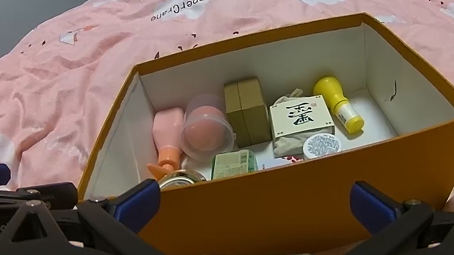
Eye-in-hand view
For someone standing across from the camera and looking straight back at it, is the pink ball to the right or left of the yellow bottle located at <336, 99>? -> right
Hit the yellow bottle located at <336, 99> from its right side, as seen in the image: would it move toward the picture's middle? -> yes
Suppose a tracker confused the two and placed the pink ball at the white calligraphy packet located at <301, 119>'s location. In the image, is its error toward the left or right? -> right
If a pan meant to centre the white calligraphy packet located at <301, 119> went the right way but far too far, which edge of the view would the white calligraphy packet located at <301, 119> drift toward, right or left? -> left
